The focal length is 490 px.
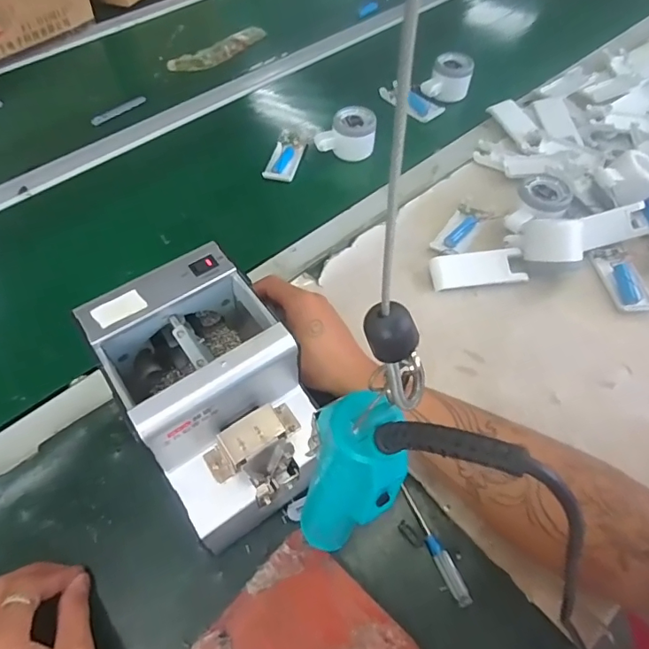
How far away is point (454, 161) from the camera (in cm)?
68.1

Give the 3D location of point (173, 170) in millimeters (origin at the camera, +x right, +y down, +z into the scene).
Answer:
(-194, -197, 607)

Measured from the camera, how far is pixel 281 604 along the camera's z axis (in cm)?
35.5

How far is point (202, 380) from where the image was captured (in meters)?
0.332

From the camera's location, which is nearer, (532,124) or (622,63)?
(532,124)

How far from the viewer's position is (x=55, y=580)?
361 mm

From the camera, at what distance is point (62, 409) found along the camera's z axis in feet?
1.532

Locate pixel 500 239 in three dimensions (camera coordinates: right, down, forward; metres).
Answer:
(0.207, -0.102, 0.591)

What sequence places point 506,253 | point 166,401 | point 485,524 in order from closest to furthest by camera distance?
point 166,401
point 485,524
point 506,253

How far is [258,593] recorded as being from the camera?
358 millimetres

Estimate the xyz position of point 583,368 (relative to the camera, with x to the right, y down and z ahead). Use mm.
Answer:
(258, 43, 514)

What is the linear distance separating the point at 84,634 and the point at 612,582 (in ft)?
1.207

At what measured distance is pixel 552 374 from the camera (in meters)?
0.511

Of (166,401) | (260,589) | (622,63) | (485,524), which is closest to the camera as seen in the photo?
(166,401)

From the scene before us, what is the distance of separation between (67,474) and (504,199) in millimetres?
571

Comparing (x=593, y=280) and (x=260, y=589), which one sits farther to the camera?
(x=593, y=280)

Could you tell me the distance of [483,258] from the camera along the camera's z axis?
556 mm

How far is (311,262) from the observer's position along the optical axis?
0.573 metres

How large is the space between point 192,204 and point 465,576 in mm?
499

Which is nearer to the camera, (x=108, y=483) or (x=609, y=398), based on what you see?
(x=108, y=483)

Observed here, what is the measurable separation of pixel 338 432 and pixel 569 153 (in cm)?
62.7

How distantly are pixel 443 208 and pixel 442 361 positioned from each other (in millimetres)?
215

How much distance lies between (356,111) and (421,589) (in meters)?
0.569
